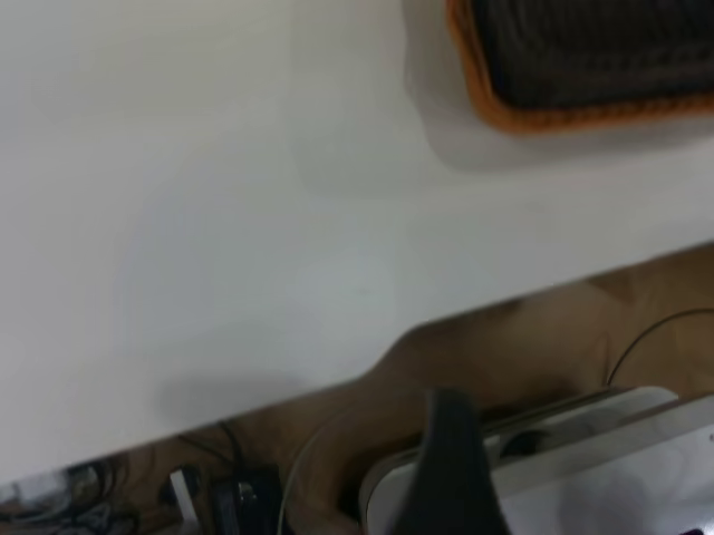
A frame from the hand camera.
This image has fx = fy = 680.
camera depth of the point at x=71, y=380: 46.4 centimeters
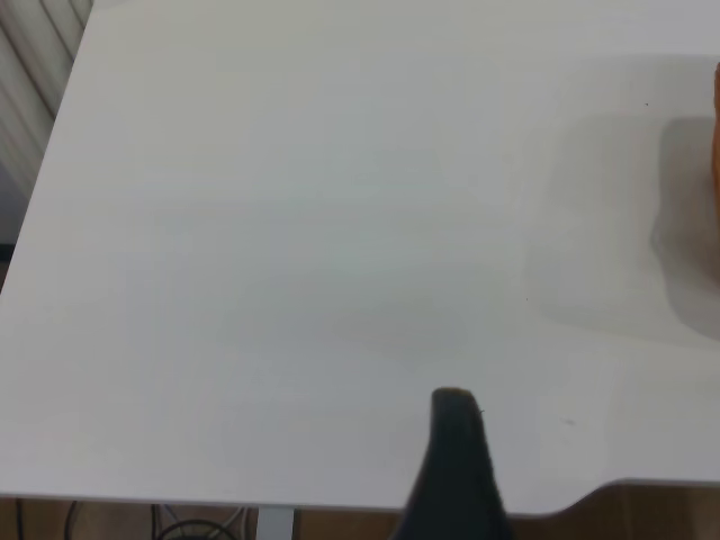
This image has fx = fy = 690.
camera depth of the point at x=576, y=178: 56.2 centimeters
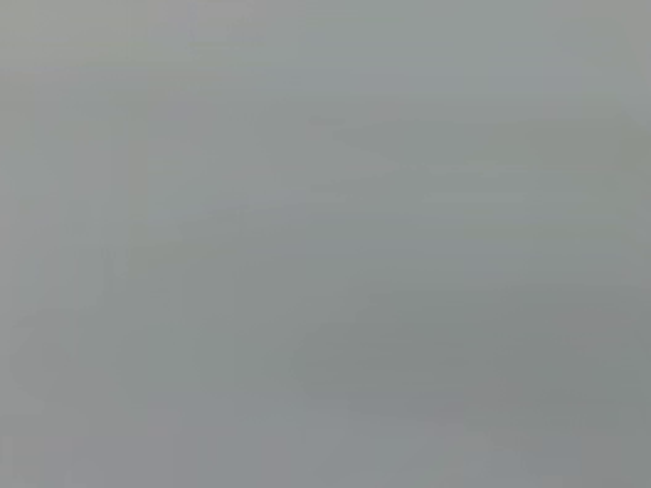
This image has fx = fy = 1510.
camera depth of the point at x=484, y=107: 54.9 centimeters
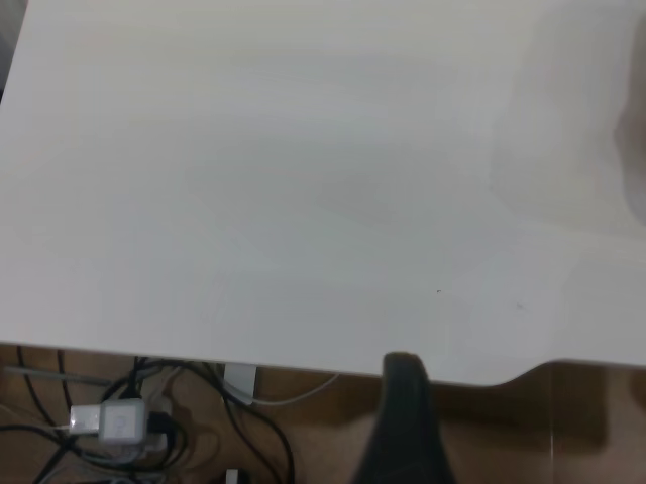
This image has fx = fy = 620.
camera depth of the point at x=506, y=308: 45.4 centimeters
